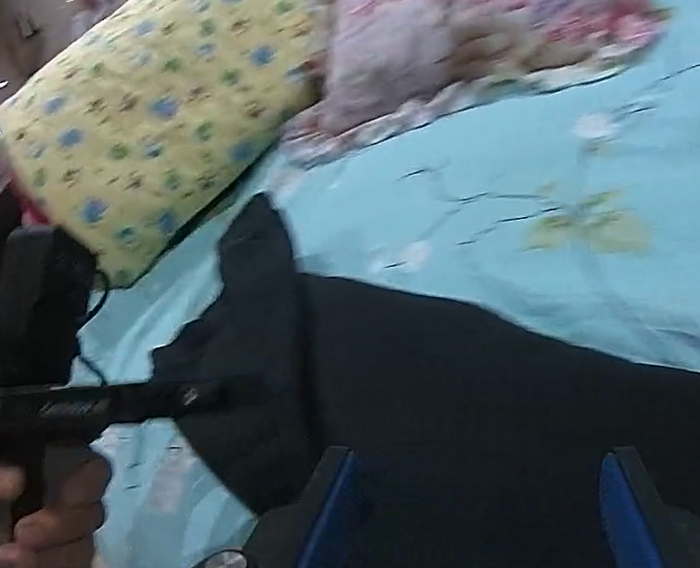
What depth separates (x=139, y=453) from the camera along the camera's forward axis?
0.472 meters

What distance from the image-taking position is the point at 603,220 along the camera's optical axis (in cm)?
29.9

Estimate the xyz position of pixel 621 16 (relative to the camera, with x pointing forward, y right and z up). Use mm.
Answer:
(431, 234, 252)

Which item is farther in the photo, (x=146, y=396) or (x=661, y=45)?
(x=661, y=45)

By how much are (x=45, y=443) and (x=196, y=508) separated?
143 millimetres

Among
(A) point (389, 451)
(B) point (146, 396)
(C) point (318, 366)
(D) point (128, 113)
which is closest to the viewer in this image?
(B) point (146, 396)

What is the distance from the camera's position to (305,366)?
35.5 cm

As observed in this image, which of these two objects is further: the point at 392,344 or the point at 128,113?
the point at 128,113

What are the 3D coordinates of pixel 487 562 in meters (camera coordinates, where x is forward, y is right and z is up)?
(0.195, 0.050, -0.109)

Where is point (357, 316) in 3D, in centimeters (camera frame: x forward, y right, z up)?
(35.3, 0.4, -2.0)

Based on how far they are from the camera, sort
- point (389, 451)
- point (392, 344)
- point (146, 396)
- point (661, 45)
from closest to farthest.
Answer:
point (146, 396) → point (389, 451) → point (392, 344) → point (661, 45)

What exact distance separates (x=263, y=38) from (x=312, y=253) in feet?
1.299

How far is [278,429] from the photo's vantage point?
341mm

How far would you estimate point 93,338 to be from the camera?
668 millimetres

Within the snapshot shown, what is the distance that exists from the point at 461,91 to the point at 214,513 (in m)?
0.443

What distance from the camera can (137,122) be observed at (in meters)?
0.707

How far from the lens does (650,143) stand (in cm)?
32.1

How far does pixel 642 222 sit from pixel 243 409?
0.284 metres

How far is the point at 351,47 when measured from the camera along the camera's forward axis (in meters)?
0.645

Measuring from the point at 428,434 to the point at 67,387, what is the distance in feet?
0.572

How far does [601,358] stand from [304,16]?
27.50 inches

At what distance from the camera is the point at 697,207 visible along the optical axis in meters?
0.258

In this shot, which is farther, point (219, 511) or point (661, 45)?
point (661, 45)
